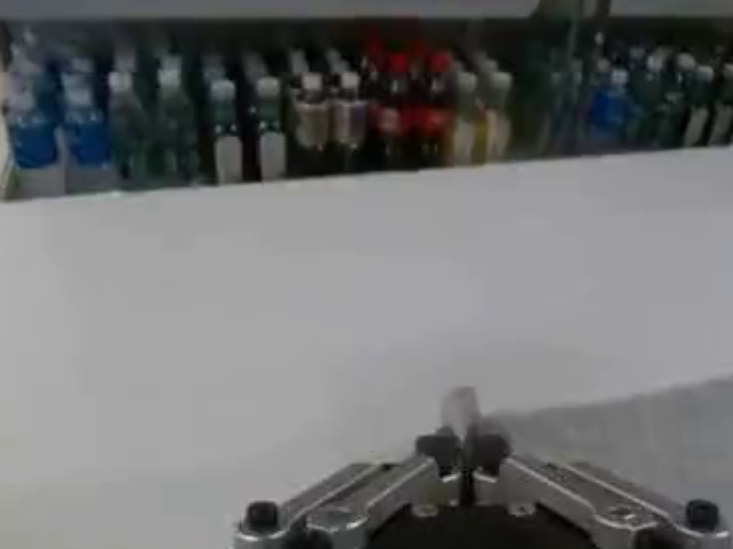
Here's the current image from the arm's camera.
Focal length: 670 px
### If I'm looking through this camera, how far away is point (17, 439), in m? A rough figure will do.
~0.24 m

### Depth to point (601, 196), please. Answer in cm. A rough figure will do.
~41 cm

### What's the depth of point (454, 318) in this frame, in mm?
~304 mm

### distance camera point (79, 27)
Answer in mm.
~1182 mm

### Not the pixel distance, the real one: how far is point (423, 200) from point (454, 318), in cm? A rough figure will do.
~11 cm

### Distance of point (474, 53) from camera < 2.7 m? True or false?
True

